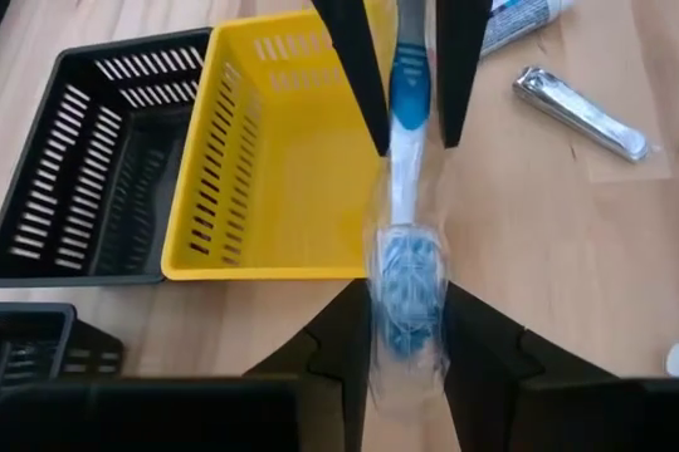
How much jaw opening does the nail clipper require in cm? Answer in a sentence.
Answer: In reality, the nail clipper is 1.6 cm wide.
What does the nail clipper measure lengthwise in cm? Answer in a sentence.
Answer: Measured along its longest side, the nail clipper is about 8.0 cm.
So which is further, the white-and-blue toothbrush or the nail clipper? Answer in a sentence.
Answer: Between the white-and-blue toothbrush and the nail clipper, the more distant from the lens is the nail clipper.
